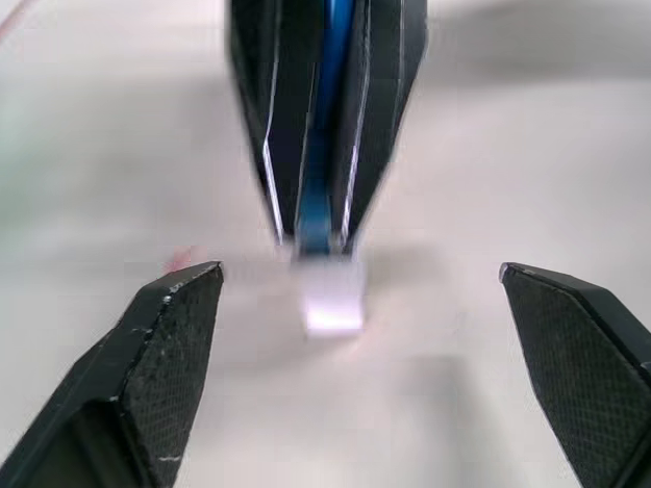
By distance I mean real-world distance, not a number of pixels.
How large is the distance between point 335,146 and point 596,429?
69mm

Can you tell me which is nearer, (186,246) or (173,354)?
(173,354)

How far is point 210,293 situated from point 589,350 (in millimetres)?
74

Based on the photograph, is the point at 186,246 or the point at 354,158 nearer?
the point at 354,158

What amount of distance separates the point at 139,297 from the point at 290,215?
3.2 cm

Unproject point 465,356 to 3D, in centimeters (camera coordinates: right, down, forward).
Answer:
(4.0, 3.2, 11.6)

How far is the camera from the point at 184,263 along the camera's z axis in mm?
129

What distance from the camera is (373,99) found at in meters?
0.074

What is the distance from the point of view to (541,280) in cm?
8.4

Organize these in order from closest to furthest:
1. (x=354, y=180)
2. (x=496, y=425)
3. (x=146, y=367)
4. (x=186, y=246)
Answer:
(x=146, y=367)
(x=354, y=180)
(x=496, y=425)
(x=186, y=246)

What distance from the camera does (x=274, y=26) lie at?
0.077 metres

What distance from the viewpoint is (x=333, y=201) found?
0.288 feet

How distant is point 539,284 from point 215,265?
2.75 inches

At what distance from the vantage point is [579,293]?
0.073 metres

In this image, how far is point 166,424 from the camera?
6.7 cm

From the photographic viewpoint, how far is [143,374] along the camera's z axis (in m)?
0.061

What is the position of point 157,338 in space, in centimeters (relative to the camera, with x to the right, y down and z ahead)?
(-2.7, 1.5, 6.5)

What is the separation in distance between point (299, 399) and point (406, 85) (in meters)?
0.082

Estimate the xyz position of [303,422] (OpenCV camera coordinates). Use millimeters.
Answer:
(-6, 47, 106)

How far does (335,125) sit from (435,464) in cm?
8.6

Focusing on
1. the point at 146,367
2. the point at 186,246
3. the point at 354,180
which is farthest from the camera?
the point at 186,246

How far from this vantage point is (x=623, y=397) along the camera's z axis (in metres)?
0.060

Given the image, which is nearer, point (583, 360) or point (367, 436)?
point (583, 360)
